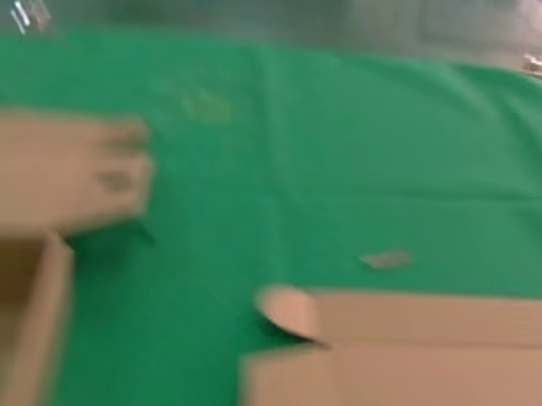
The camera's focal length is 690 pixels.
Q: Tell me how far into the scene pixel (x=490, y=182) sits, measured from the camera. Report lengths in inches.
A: about 24 in
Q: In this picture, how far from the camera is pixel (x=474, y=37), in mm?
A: about 3030 mm
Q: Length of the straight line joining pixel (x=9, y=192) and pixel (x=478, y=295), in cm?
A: about 33 cm
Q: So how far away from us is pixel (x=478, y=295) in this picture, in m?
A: about 0.48 m
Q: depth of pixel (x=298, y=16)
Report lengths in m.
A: about 2.89 m
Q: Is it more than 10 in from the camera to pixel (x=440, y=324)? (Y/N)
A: Y
